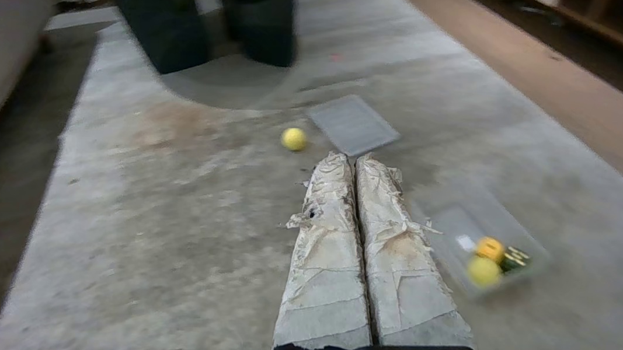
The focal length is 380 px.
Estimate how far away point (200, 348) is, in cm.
73.5
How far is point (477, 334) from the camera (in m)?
0.720
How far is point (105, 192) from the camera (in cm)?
104.9
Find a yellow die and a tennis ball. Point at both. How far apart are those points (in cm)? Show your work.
Yellow die: pixel (490, 248), depth: about 78.6 cm
Tennis ball: pixel (485, 272), depth: about 74.6 cm
Gap in the image plane: about 4.9 cm
Depth gap = 78.6 - 74.6 = 4.0 cm
Distance = sqrt(gap in the image plane^2 + depth gap^2) = sqrt(4.9^2 + 4.0^2) = 6.3 cm
